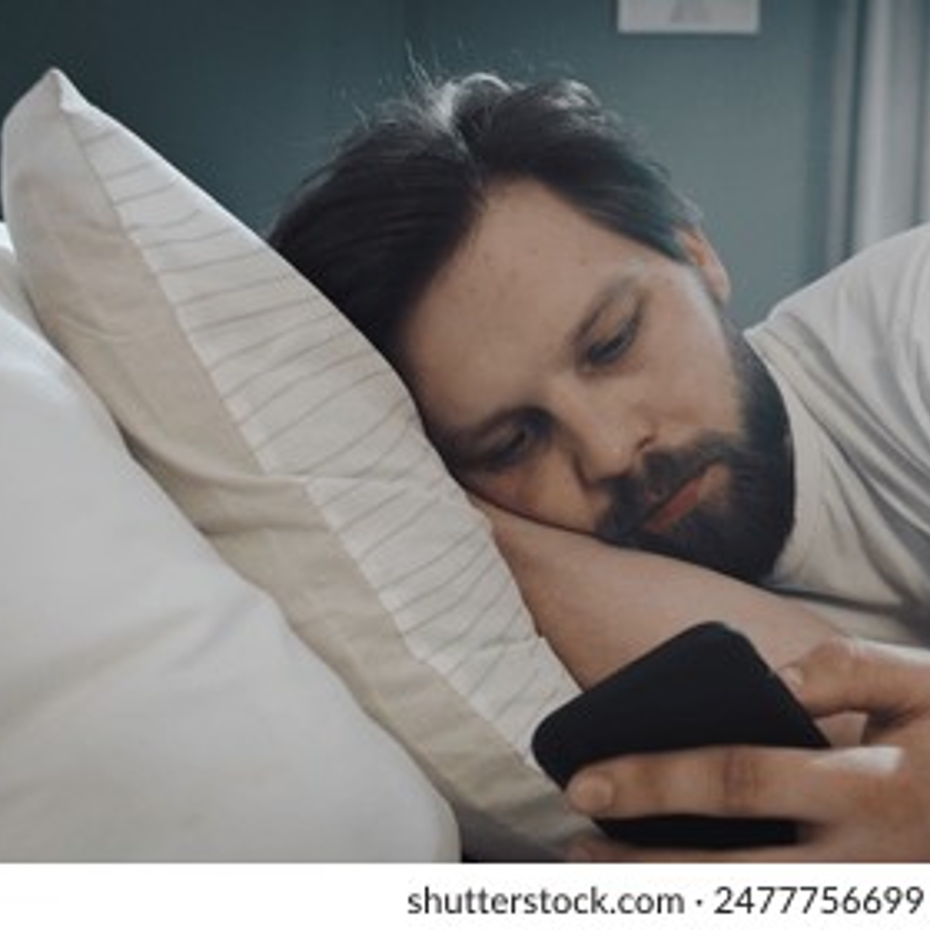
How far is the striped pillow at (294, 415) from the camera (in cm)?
67.3
